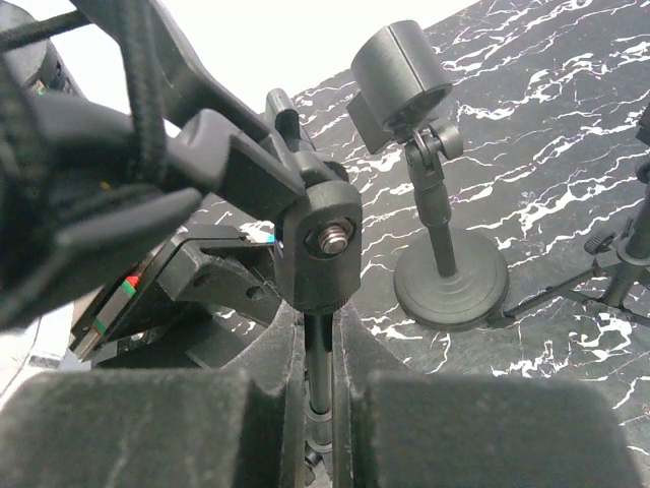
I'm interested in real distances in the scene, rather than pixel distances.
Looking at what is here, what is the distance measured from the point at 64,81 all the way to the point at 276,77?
1.891 ft

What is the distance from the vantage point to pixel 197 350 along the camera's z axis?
0.215 meters

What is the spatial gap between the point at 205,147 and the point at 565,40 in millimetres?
615

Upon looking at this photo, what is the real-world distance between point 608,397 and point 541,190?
20.9 cm

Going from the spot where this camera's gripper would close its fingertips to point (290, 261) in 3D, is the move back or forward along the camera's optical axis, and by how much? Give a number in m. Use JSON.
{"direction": "back", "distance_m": 0.049}

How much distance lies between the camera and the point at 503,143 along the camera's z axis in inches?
18.35

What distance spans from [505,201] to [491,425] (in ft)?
1.434

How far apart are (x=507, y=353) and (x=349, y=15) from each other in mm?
572

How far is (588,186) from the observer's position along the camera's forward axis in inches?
15.76

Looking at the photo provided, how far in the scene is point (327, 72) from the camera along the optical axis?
67.0cm

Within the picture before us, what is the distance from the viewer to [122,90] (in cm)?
64.5

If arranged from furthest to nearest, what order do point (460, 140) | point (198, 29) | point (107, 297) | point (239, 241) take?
point (198, 29) → point (460, 140) → point (239, 241) → point (107, 297)

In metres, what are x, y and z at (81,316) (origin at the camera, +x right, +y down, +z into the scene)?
(-0.105, 0.029, 0.169)

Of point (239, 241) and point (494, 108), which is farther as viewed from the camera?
point (494, 108)

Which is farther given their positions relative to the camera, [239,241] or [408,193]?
[408,193]

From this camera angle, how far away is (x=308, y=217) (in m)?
0.092

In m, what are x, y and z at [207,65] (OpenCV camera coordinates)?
(-0.193, -0.298, 0.647)

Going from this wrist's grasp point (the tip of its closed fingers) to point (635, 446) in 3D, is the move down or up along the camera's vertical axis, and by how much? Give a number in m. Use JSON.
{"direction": "down", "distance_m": 0.123}

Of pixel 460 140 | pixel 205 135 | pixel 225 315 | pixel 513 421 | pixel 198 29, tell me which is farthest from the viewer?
pixel 198 29

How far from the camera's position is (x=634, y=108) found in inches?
16.94

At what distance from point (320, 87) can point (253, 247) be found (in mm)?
516

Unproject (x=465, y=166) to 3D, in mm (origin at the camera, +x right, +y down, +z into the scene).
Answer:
(165, -96, 468)

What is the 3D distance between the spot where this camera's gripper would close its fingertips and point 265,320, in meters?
0.067

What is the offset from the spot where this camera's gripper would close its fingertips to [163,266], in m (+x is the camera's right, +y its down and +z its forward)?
(-0.064, -0.012, 0.012)

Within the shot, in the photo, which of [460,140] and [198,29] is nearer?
[460,140]

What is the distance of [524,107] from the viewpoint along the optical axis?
1.587 feet

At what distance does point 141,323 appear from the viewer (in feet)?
0.603
